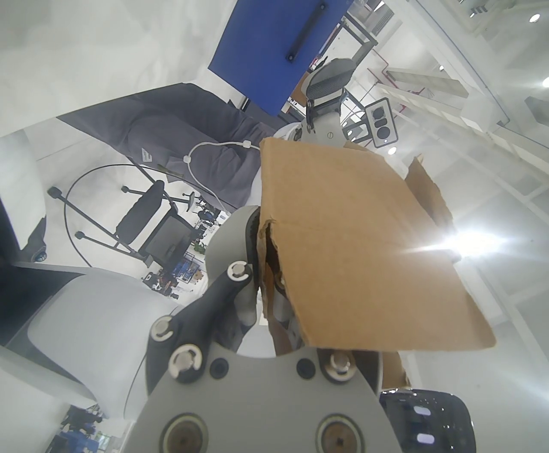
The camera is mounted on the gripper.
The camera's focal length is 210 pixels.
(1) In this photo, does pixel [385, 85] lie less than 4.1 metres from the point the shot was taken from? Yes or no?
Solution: No
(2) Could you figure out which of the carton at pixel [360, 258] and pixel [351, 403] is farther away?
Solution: The carton at pixel [360, 258]
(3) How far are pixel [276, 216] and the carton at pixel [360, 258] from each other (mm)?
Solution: 37 millimetres
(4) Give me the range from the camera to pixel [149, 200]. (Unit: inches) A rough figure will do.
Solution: 58 inches
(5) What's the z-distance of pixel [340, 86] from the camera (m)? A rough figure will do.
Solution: 0.23 metres
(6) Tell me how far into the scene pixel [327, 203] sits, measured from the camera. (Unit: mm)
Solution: 95 millimetres
